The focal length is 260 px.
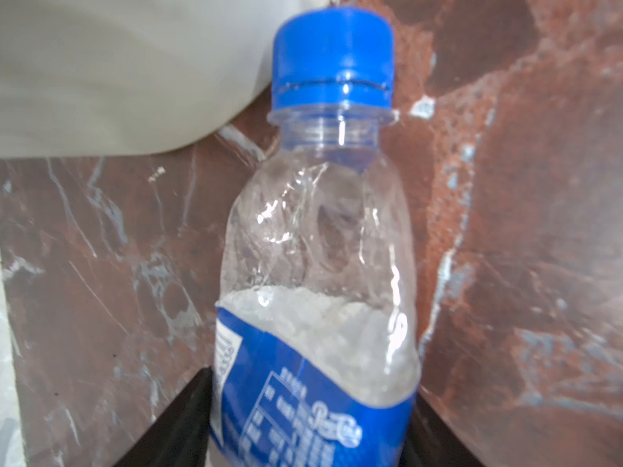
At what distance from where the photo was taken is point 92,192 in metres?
0.14

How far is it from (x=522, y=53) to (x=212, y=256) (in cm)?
12.0

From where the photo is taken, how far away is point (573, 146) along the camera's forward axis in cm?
6.9

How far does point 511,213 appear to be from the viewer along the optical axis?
0.248ft

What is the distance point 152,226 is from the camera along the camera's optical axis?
126 mm

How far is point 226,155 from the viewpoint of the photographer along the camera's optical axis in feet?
0.34

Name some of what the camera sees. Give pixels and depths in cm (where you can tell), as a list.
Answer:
- bottle [315,250]
- bin [88,73]: 4.6 cm

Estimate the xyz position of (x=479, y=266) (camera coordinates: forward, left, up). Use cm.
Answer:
(8.1, -5.0, -0.9)

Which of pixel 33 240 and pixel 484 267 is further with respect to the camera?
pixel 33 240

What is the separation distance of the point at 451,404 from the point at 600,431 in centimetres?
3.7

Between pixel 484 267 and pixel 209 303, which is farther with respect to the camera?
pixel 209 303

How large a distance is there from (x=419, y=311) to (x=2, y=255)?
28.9cm

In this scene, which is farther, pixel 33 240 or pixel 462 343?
pixel 33 240

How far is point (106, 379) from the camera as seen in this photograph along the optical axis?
0.17m

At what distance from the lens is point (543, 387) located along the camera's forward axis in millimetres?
81

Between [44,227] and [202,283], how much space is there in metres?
0.13

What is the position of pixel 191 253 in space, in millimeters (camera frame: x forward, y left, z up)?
(120, 56, -9)

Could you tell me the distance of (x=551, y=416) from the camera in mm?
82
